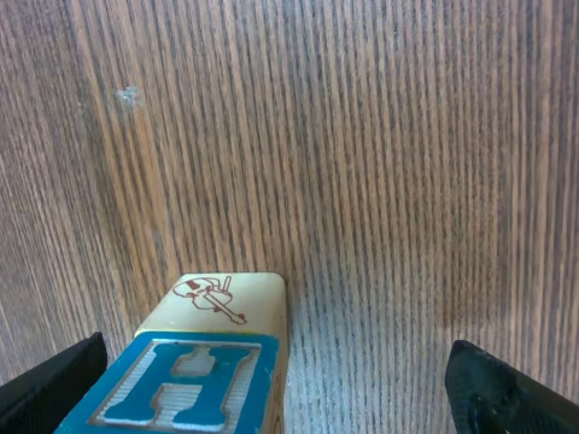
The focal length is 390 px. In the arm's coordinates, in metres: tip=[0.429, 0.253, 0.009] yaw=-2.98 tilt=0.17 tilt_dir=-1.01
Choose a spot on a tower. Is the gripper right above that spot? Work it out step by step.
Tower: pixel (200, 361)
Going straight down, the gripper lands at: (280, 317)
Gap right in the image ≈ -0.012 m
Gap up in the image ≈ 0.014 m (as if seen from straight overhead; perspective puts the point's pixel below the landing spot)
Image right, in the arm's axes = (cos(yaw), sin(yaw)) = (cos(-2.98), sin(-2.98)) = (-0.987, -0.161)
Image up, in the arm's axes = (-sin(yaw), cos(yaw)) = (0.161, -0.987)
Move = gap right × image right + gap up × image up = -0.012 × (-0.987, -0.161) + 0.014 × (0.161, -0.987) = (0.014, -0.012) m
Goal = tip + move = (0.429, 0.253) + (0.014, -0.012) = (0.443, 0.241) m
Distance to move = √(0.014² + (-0.012)²) = 0.018 m
Lined up (within 0.02 m)? 0.018 < 0.02, so yes
